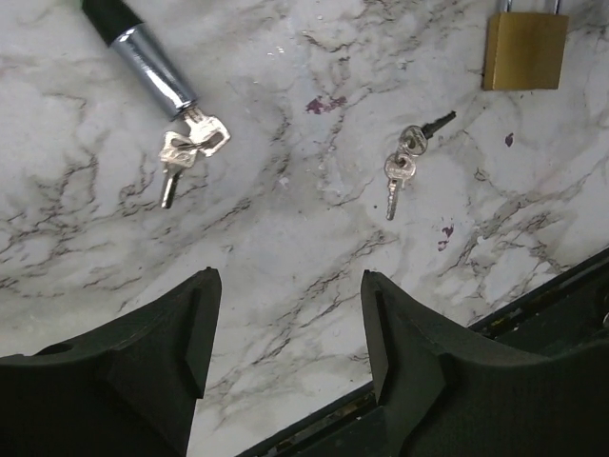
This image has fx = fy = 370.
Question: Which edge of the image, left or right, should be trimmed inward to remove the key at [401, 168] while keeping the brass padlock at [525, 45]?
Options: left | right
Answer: left

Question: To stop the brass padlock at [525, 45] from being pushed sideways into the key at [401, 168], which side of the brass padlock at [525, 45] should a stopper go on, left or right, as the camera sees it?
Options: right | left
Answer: left

